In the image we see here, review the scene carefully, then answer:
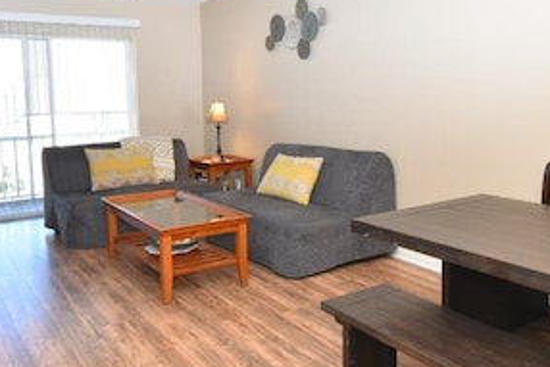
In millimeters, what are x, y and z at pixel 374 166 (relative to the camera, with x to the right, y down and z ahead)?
(737, -140, 4123)

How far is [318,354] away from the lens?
9.21 feet

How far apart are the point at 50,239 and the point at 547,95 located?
13.6 ft

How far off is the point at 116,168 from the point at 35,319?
202cm

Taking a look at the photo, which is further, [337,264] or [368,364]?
[337,264]

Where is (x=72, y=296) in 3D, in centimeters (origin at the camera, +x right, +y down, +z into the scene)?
(-132, 73, 360)

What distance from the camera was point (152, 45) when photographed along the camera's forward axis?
20.6ft

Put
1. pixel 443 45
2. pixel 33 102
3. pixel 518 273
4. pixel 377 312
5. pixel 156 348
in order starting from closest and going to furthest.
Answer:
1. pixel 518 273
2. pixel 377 312
3. pixel 156 348
4. pixel 443 45
5. pixel 33 102

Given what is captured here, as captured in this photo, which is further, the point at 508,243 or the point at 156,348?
the point at 156,348

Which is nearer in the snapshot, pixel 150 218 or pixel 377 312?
pixel 377 312

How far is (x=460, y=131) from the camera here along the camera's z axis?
3.68 meters

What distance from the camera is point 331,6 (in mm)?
4548

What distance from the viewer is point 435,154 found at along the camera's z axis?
12.6 feet

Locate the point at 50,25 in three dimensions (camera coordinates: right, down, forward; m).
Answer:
(-2.36, -1.67, 5.65)

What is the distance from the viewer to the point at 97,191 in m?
4.93

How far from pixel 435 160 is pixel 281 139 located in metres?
1.89

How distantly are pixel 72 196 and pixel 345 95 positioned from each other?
251 cm

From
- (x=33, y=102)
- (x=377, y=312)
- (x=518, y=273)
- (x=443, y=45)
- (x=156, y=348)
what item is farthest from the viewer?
(x=33, y=102)

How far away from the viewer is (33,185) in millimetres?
6210

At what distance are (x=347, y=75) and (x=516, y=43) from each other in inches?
58.1

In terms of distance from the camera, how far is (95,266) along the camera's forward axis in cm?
421

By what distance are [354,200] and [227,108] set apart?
2572 millimetres

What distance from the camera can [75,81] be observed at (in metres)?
6.01
